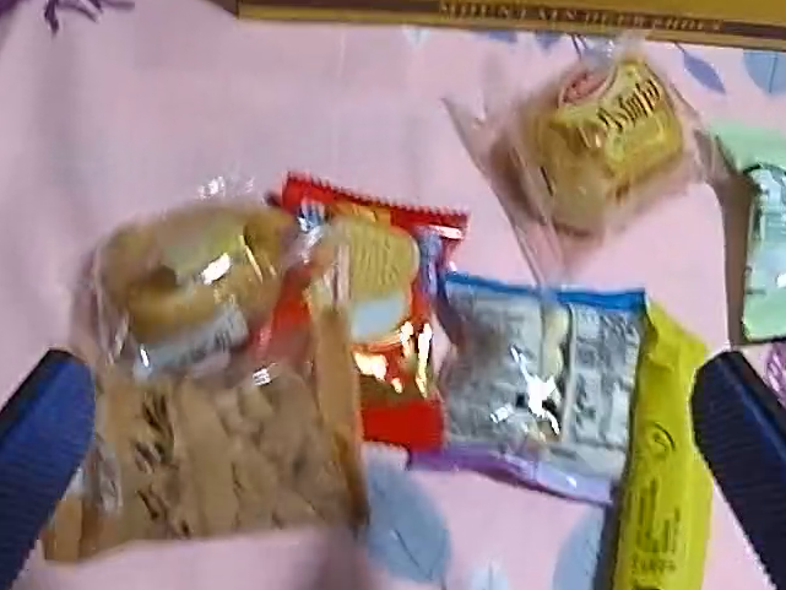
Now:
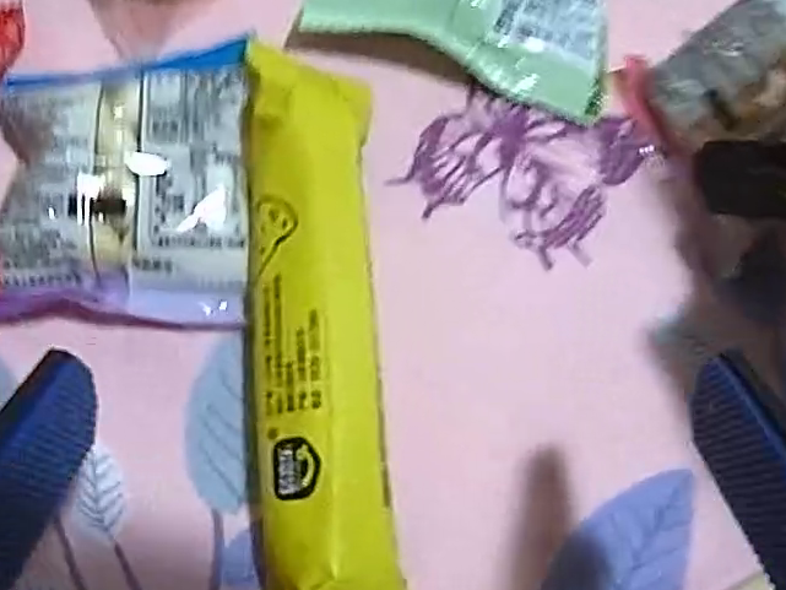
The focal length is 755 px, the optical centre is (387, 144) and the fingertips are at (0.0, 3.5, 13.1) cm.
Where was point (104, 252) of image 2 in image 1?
[534, 438]
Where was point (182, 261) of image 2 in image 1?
[584, 455]
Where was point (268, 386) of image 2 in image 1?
[635, 551]
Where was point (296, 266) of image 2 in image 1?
[668, 477]
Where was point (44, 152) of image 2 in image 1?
[502, 356]
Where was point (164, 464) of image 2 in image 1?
[538, 589]
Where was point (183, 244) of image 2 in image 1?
[589, 444]
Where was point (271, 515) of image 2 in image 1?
out of view
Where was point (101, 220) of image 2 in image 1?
[539, 416]
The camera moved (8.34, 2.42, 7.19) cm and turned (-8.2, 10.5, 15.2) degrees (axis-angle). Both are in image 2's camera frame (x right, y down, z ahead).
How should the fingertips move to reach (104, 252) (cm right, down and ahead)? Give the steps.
Same point in image 1: (534, 438)
Lens distortion: too large to triangulate
Depth ~ 15.7 cm
Right of the camera ~ -6.2 cm
Down from the camera ~ 2.4 cm
From the fingertips = (right, down, depth) - fingertips = (-6.2, 2.4, 15.7) - (0.0, 3.5, 13.1) = (-6.2, -1.1, 2.6) cm
Between the fingers? no
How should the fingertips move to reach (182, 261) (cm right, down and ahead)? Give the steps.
Same point in image 1: (584, 455)
Lens distortion: too large to triangulate
Depth ~ 16.0 cm
Right of the camera ~ -4.5 cm
Down from the camera ~ 2.6 cm
From the fingertips = (right, down, depth) - fingertips = (-4.5, 2.6, 16.0) - (0.0, 3.5, 13.1) = (-4.5, -0.9, 2.9) cm
Between the fingers? no
